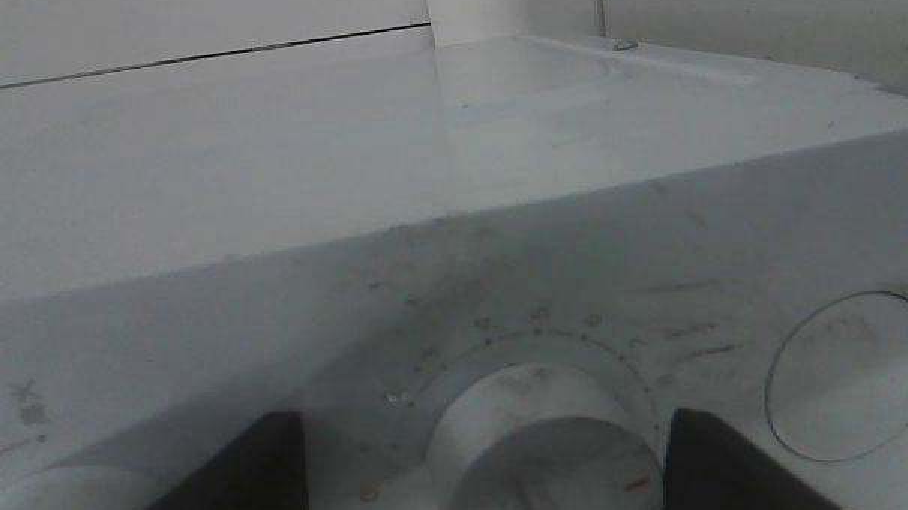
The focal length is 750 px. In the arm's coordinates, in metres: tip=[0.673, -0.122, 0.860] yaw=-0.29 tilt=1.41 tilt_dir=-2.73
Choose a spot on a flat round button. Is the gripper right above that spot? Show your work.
Flat round button: pixel (848, 378)
Going straight down, the gripper lands at: (480, 467)
Offset right in the image ~ -0.005 m (measured in the arm's xy plane; from this camera angle, the point appears right of the landing spot)
Offset up in the image ~ -0.011 m (measured in the arm's xy plane; from this camera angle, the point appears above the landing spot)
Image right, in the arm's axes = (cos(yaw), sin(yaw)) = (cos(-0.29), sin(-0.29)) = (0.958, -0.286)
Image up, in the arm's axes = (-sin(yaw), cos(yaw)) = (0.286, 0.958)
Move = offset right * image right + offset up * image up = -0.005 * (0.958, -0.286) + (-0.011) * (0.286, 0.958) = (-0.008, -0.009) m
New position = tip + move = (0.673, -0.122) + (-0.008, -0.009) = (0.665, -0.131) m
Distance to move = sqrt((-0.008)**2 + (-0.009)**2) = 0.012 m
Lined up (within 0.02 m)? 0.012 < 0.02, so yes
